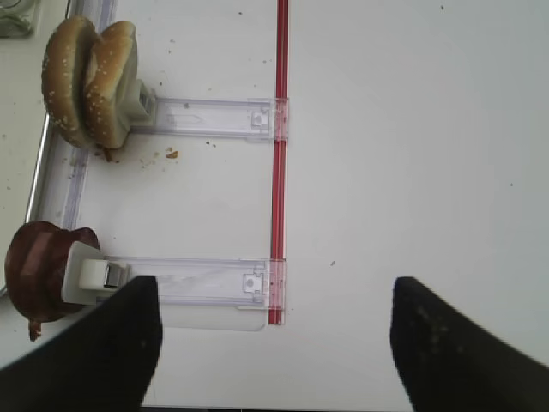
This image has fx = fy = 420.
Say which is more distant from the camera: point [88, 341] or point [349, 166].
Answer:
It's point [349, 166].
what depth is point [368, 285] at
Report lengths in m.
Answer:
Somewhere near 0.327 meters.
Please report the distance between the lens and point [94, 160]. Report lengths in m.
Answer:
0.349 meters.
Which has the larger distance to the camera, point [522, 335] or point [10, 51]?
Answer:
Point [10, 51] is further.
